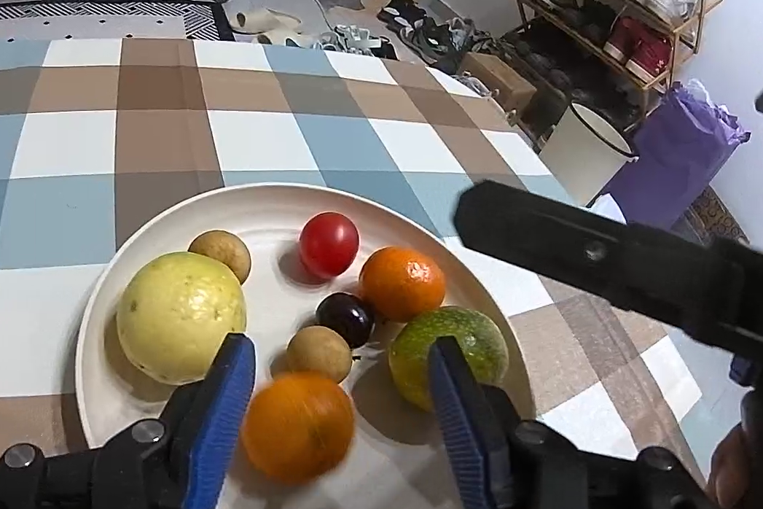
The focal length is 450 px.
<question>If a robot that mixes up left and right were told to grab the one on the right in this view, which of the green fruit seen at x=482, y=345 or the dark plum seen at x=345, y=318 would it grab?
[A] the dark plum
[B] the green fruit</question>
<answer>A</answer>
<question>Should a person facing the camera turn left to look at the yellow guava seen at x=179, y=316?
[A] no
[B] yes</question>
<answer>A</answer>
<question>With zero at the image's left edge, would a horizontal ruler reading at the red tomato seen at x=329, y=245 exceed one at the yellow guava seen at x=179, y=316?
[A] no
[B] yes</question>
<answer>B</answer>
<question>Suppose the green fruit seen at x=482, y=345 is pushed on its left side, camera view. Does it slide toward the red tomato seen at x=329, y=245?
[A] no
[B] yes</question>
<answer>A</answer>
